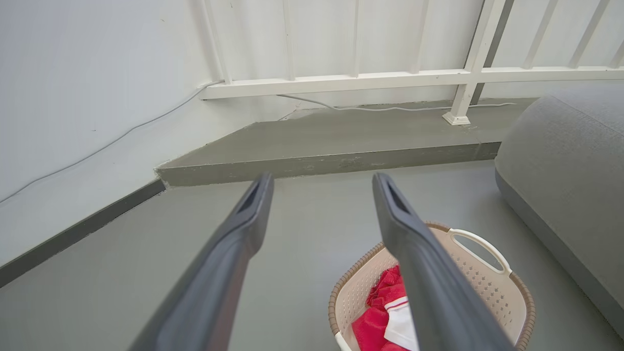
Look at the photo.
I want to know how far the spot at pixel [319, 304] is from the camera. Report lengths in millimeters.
~516 mm
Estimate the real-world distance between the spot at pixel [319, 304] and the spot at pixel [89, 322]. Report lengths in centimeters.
~48.3 cm
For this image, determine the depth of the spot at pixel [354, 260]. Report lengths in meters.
~0.586 m
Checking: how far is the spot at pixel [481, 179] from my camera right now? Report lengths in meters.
~0.774 m
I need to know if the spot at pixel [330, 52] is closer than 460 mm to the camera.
no
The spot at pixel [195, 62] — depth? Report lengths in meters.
~0.695 m
